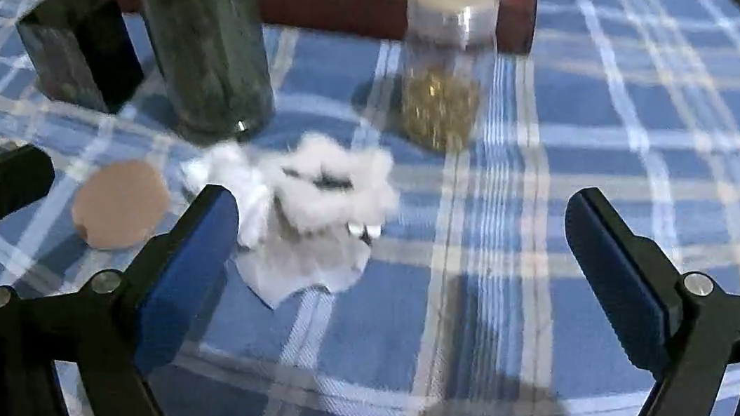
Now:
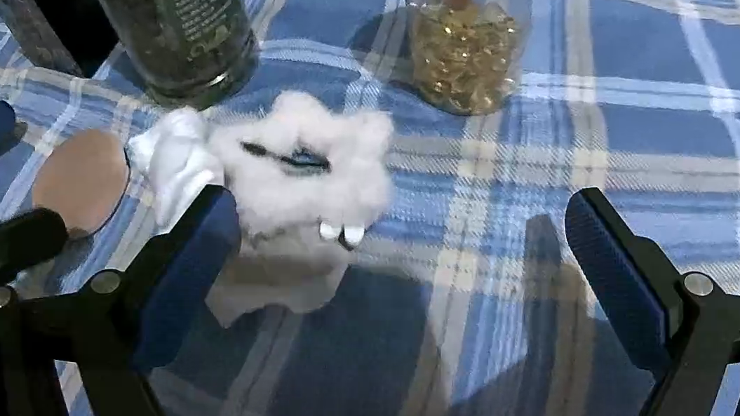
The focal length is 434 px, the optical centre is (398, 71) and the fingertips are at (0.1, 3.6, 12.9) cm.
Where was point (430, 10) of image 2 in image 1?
[418, 75]
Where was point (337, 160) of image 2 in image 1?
[357, 181]
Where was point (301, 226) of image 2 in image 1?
[334, 227]
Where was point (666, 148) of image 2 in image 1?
[594, 174]
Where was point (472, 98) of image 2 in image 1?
[448, 141]
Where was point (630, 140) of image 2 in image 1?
[566, 169]
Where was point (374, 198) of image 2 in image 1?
[389, 206]
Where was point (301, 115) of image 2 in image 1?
[322, 150]
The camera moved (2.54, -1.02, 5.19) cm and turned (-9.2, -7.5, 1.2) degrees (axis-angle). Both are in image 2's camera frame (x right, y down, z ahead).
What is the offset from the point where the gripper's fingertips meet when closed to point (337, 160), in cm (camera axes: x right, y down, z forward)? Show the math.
Same point in image 1: (357, 181)
Lens distortion: small
Corrected for the turn = (357, 181) rotated by (9.2, 7.5, -1.2) degrees = (416, 109)
Shift in x = 416 - 337 = 79 px
Pixels from centre = 416 - 398 = 18 px
Depth = (focal length * move right - pixels from centre * move ahead) / shift = (434 * 2.54 - 18 * 5.19) / 79 = (1102.36 - 93.42) / 79 = 1008.94 / 79 = 12.8 cm
Right of the camera = (x - centre x) * depth / focal length = (337 - 398) * 12.8 / 434 = -1.8 cm
Down from the camera = (y - centre y) * depth / focal length = (160 - 71) * 12.8 / 434 = 2.6 cm
From the fingertips = (right, down, depth) - fingertips = (-1.8, 2.6, 12.8) - (0.1, 3.6, 12.9) = (-1.9, -1.0, -0.1) cm
Between the fingers? yes
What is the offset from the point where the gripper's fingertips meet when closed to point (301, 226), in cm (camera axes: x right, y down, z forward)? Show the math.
Same point in image 1: (334, 227)
Lens distortion: small
Corrected for the turn = (334, 227) rotated by (9.2, 7.5, -1.2) degrees = (395, 151)
Shift in x = 395 - 301 = 94 px
Pixels from centre = 395 - 398 = -3 px
Depth = (focal length * move right - pixels from centre * move ahead) / shift = (434 * 2.54 - (-3) * 5.19) / 94 = (1102.36 - (-15.57)) / 94 = 1117.93 / 94 = 11.9 cm
Right of the camera ~ -2.8 cm
Down from the camera ~ 4.5 cm
From the fingertips = (right, down, depth) - fingertips = (-2.8, 4.5, 11.9) - (0.1, 3.6, 12.9) = (-2.9, 0.9, -1.0) cm
Between the fingers? maybe
